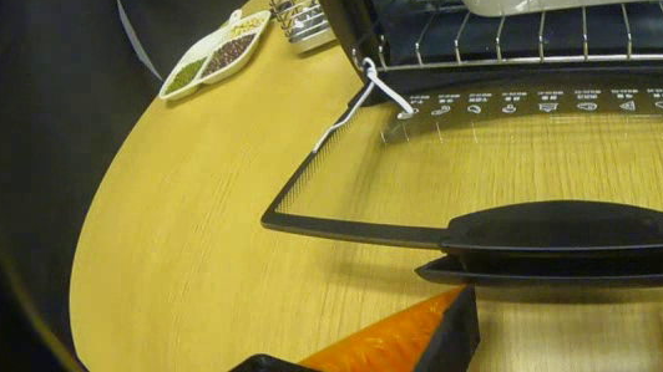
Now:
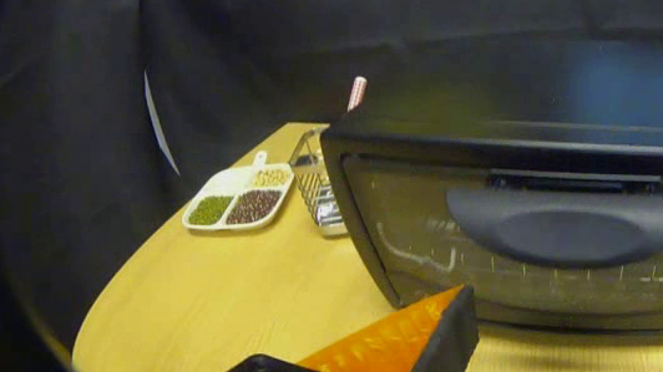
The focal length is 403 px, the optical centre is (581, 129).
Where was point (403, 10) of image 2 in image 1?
out of view
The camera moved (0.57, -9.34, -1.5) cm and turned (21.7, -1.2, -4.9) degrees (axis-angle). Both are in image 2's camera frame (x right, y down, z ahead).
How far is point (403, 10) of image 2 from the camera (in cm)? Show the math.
In image 1: out of view, so can't triangulate
Depth ~ 59.9 cm
